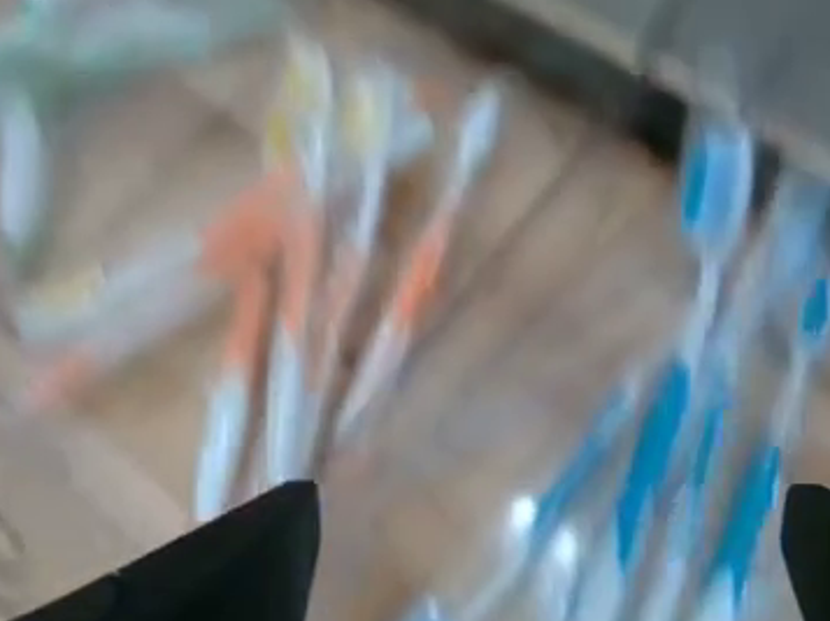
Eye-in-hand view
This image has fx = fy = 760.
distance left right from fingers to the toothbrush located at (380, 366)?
Left 4.7 cm

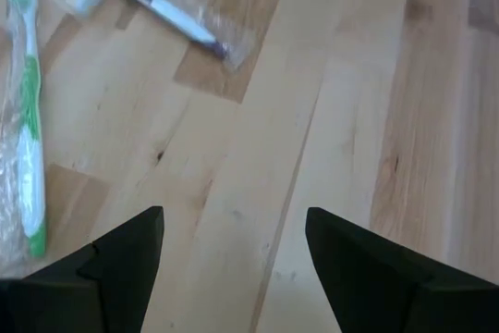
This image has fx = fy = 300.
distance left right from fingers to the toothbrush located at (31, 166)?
Left 10.3 cm

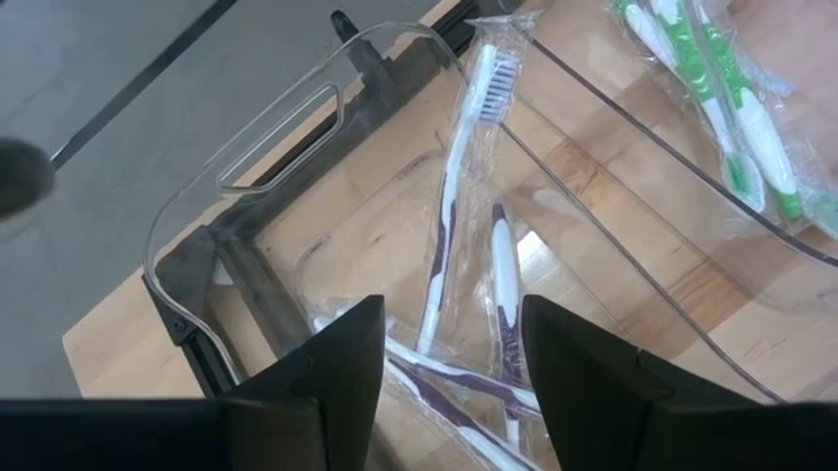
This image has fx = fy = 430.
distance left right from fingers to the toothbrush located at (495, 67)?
Right 1.9 cm

